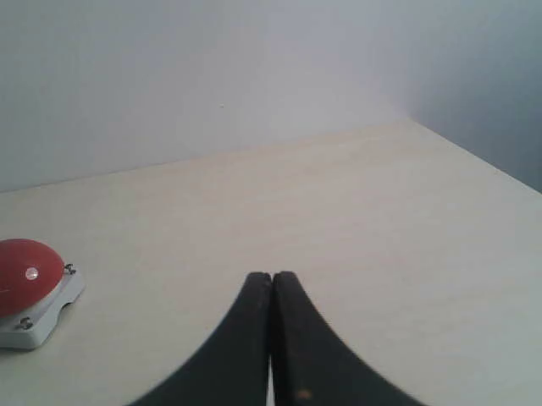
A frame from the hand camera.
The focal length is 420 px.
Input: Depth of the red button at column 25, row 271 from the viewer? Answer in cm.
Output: 36.0cm
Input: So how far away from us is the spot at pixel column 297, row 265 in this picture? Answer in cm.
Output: 42.2cm
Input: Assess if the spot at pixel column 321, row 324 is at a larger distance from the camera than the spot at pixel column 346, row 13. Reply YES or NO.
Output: NO
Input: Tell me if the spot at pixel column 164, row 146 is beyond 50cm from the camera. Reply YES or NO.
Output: YES
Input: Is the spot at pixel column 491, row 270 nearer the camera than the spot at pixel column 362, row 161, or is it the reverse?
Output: the spot at pixel column 491, row 270
